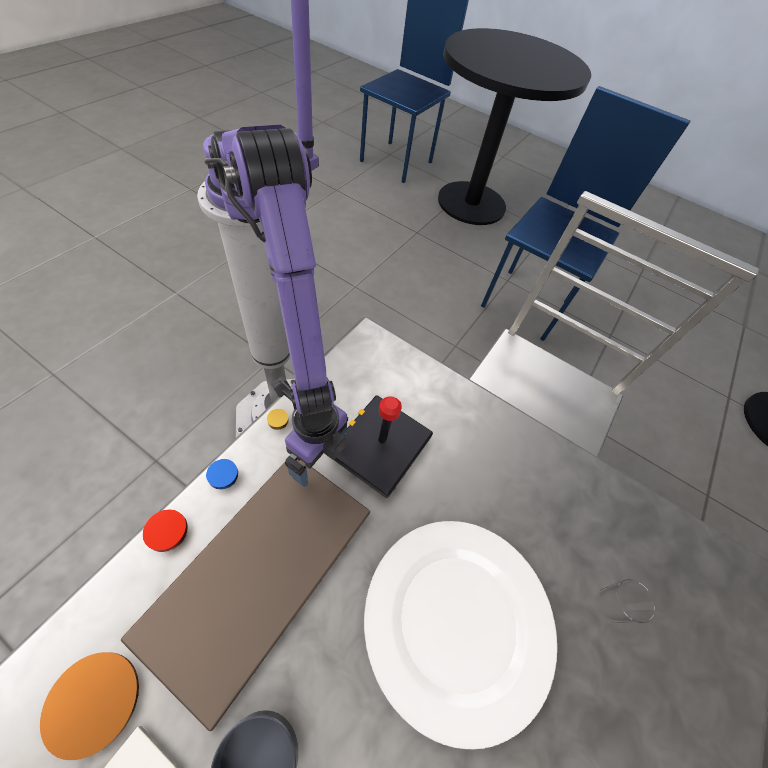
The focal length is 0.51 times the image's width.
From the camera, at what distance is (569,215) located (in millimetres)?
1891

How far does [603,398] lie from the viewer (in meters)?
1.315

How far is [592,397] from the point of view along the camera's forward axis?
4.304 ft

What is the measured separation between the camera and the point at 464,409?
86.3 cm

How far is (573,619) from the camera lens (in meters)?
0.666

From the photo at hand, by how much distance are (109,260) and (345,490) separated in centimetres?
196.7

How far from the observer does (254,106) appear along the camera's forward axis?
9.853 ft

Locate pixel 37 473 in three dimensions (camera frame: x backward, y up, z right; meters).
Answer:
(-1.423, -0.311, -1.203)

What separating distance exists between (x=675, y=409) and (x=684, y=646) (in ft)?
5.049

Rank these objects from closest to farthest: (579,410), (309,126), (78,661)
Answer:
(78,661) < (309,126) < (579,410)

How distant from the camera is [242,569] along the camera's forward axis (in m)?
0.642

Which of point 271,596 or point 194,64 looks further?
point 194,64

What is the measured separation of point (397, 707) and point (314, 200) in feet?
8.160

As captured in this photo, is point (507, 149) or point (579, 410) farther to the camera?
point (507, 149)

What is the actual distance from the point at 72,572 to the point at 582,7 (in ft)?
13.070

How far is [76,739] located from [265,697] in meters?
0.230

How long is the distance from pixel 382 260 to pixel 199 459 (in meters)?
1.371

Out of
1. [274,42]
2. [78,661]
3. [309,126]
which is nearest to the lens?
[78,661]

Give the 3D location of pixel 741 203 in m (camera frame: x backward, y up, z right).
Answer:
(-2.813, 1.238, 2.453)

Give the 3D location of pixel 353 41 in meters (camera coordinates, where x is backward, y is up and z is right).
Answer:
(-3.602, 3.010, -0.268)

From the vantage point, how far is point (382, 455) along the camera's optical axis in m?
0.761

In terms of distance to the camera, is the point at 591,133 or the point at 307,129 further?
the point at 591,133

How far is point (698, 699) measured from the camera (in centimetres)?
62.4
